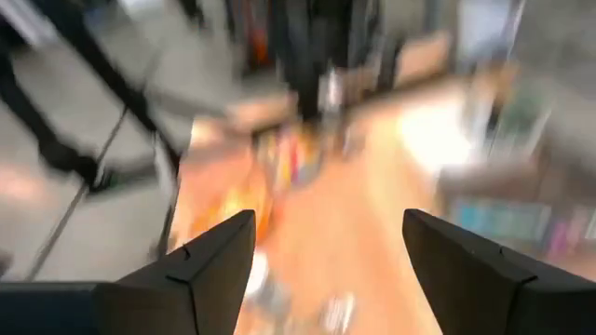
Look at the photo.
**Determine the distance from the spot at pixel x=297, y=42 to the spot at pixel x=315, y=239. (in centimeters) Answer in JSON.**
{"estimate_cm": 34.6}

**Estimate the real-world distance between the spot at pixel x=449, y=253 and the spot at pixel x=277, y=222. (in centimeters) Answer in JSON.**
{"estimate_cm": 50.5}

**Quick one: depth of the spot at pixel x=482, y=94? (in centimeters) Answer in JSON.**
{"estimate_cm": 49.1}

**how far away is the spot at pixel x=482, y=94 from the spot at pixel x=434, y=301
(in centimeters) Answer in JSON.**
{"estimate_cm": 50.9}

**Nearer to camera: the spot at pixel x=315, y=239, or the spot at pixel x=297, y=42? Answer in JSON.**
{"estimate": "spot at pixel x=297, y=42"}

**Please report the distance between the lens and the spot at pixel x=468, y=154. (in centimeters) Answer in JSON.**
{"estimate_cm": 54.0}

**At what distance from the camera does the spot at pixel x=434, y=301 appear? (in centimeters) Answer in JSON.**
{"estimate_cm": 8.7}

